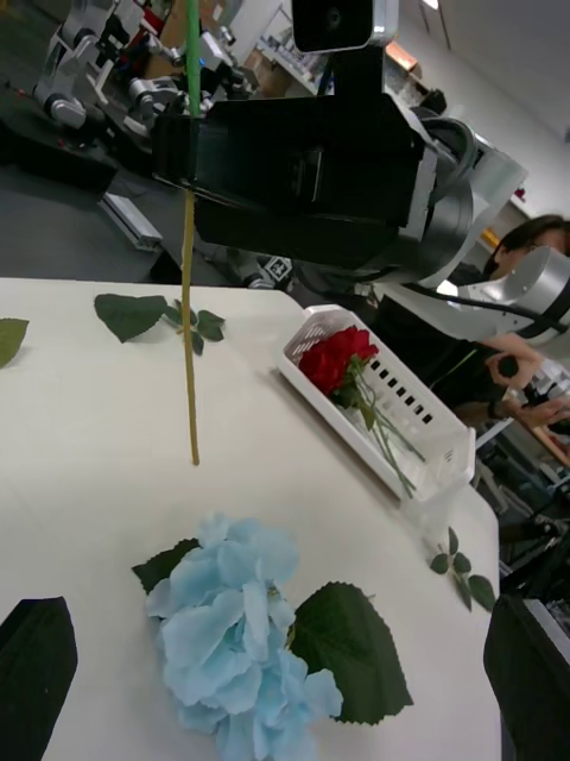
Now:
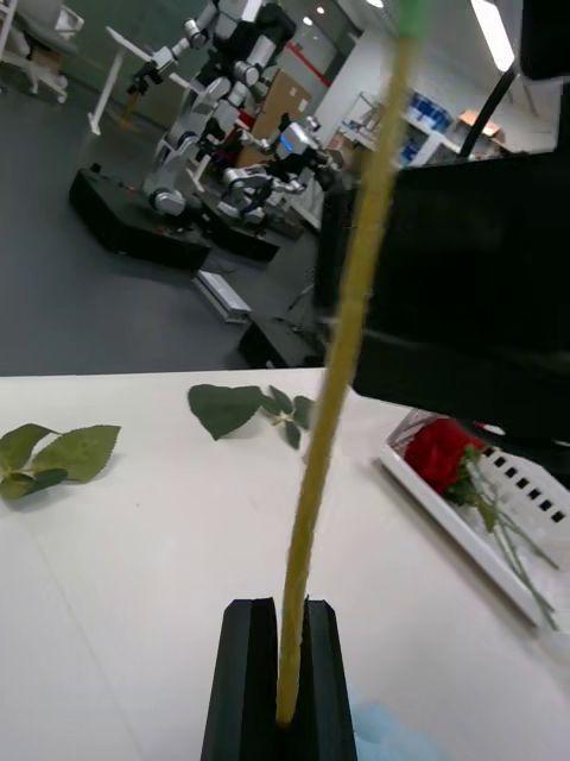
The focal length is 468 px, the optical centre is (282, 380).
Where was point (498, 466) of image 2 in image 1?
[382, 378]
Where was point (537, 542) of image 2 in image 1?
[409, 440]
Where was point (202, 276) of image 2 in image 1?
[109, 199]
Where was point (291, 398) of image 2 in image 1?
[195, 312]
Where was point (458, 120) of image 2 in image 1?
hidden
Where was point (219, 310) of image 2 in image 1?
[128, 237]
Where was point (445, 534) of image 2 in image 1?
[331, 430]
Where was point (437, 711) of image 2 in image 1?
[310, 551]
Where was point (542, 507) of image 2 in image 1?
[415, 411]
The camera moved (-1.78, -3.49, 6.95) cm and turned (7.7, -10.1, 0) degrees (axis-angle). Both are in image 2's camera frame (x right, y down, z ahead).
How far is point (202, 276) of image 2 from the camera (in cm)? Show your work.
Match in image 1: (109, 199)
Lens distortion: small
Corrected for the turn = (109, 199) rotated by (-7.7, 10.1, 0) degrees = (203, 275)
Disparity in x = 203 - 202 = 1 px, too small to triangulate
Depth by eye ~ 286.4 cm
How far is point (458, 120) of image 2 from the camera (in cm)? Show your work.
Match in image 1: hidden, so can't triangulate
Depth by eye ~ 552.8 cm
